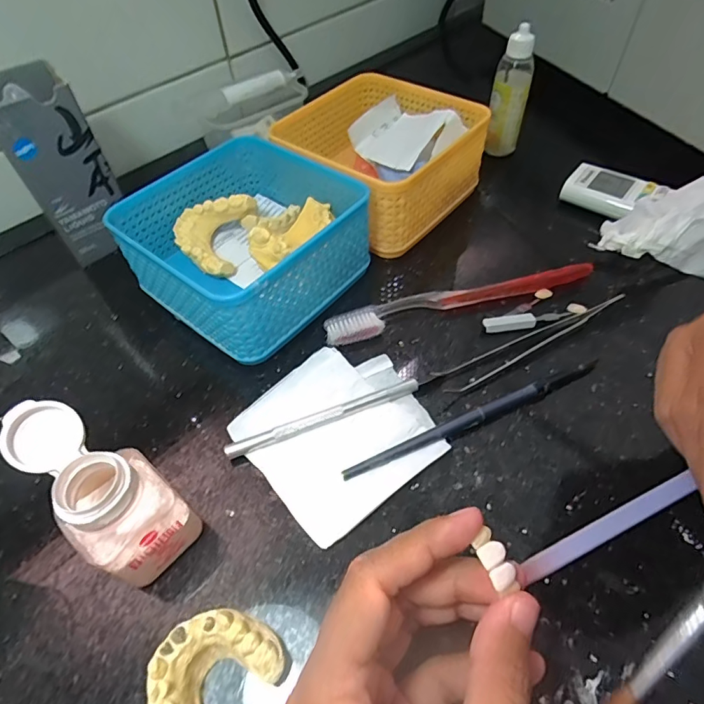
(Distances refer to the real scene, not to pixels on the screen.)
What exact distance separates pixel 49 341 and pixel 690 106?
56.3cm

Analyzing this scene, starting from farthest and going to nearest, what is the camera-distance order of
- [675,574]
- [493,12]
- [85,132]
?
1. [493,12]
2. [85,132]
3. [675,574]

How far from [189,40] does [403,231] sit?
0.373m

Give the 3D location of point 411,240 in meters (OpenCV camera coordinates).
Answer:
(0.045, -0.083, 0.345)

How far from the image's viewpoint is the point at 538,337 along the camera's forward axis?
29.4 cm

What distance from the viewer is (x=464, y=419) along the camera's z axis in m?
0.257

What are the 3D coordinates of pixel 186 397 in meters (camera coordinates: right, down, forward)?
(-0.102, 0.028, 0.283)

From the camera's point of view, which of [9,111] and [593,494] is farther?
[9,111]

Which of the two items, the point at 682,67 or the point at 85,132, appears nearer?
the point at 85,132

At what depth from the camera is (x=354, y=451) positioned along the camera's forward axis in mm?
250

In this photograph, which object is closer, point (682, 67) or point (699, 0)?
point (699, 0)

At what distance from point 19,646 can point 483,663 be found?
0.665 feet

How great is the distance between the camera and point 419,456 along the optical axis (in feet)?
0.817

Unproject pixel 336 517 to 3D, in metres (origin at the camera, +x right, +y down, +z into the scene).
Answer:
(-0.008, 0.083, 0.231)

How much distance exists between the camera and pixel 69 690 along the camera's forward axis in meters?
0.195

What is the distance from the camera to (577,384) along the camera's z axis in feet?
0.897

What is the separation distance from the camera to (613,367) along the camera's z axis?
0.918 ft

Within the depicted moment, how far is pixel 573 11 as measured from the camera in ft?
1.537

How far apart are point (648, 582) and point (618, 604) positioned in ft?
0.060

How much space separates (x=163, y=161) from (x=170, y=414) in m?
0.331

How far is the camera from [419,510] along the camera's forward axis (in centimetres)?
23.6

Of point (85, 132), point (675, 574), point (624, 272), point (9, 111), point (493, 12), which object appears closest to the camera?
point (675, 574)

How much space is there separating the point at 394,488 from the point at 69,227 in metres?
0.297
